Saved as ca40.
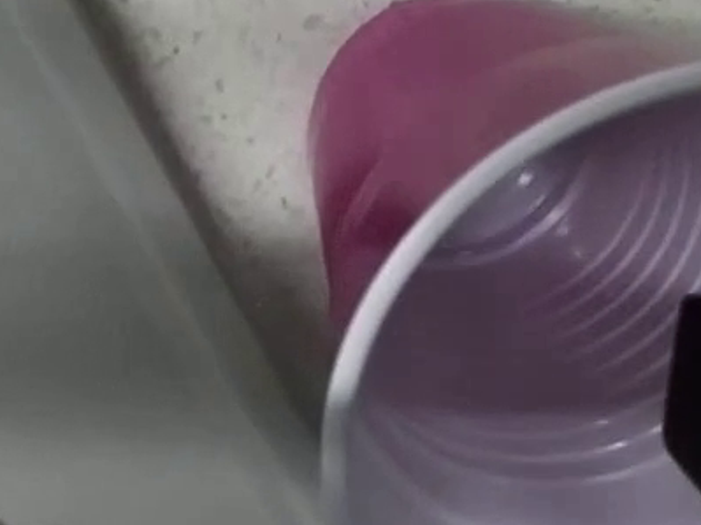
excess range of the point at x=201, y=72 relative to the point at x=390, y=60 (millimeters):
35
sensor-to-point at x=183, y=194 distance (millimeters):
263
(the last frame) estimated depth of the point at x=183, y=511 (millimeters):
291
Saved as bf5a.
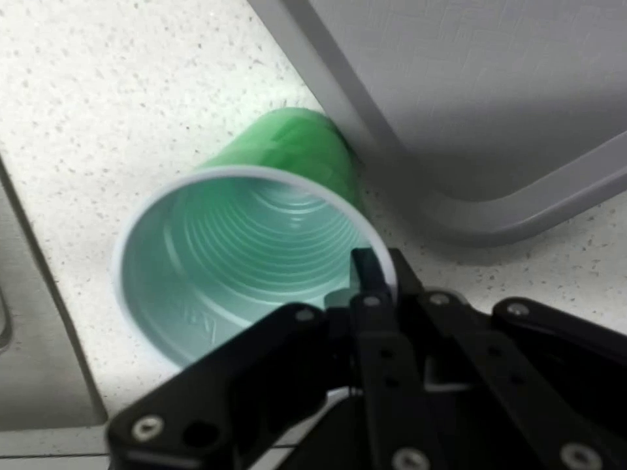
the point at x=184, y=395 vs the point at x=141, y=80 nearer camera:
point at x=184, y=395
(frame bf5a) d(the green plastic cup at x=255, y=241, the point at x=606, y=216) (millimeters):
196
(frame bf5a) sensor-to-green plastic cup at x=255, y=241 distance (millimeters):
221
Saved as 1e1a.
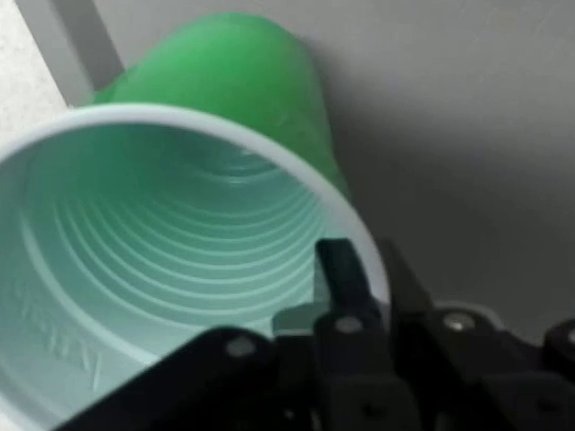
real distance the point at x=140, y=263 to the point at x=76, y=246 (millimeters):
20
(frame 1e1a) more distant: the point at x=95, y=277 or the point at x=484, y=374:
point at x=95, y=277
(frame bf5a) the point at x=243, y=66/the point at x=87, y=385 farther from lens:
point at x=87, y=385
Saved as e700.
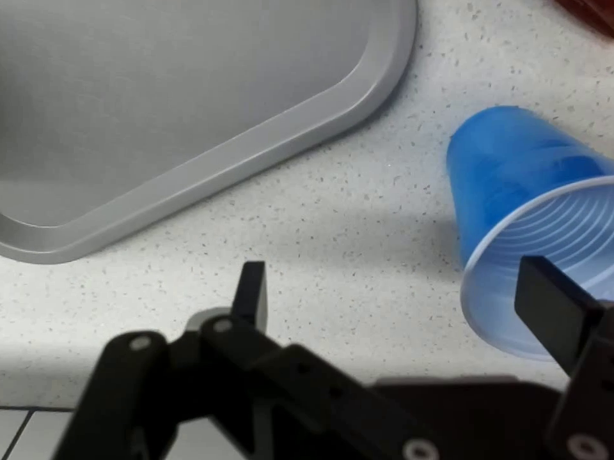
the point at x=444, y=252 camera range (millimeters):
320
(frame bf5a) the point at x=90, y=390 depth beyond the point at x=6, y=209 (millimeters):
75
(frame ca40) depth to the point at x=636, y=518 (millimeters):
215
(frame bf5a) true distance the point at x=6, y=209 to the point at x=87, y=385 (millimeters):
142
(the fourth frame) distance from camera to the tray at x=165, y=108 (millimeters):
264
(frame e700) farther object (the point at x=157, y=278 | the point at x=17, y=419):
point at x=17, y=419
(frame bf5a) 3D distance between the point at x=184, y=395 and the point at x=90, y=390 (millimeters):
296
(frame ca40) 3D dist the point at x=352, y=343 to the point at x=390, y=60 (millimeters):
81
